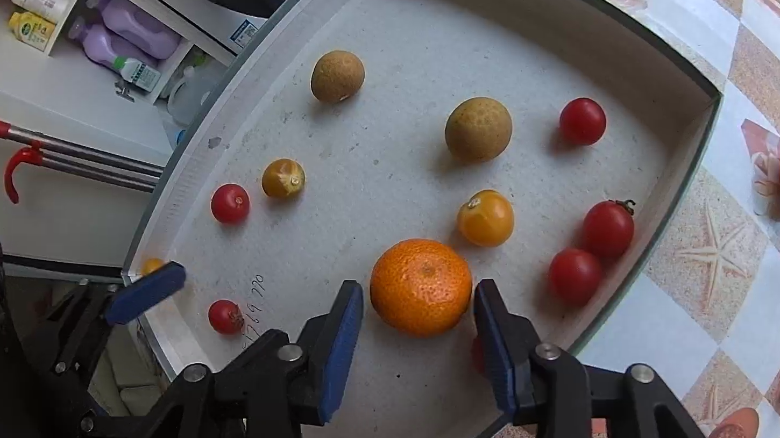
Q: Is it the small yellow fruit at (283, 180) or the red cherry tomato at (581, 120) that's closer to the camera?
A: The red cherry tomato is in front.
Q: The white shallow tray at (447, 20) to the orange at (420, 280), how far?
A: Somewhere around 136 mm.
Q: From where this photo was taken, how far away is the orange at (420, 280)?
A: Depth: 107 mm.
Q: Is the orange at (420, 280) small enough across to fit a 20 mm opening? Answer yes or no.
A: No
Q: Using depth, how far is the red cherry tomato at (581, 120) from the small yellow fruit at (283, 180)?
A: Close to 134 mm.
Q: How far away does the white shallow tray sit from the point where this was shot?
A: Around 159 mm.
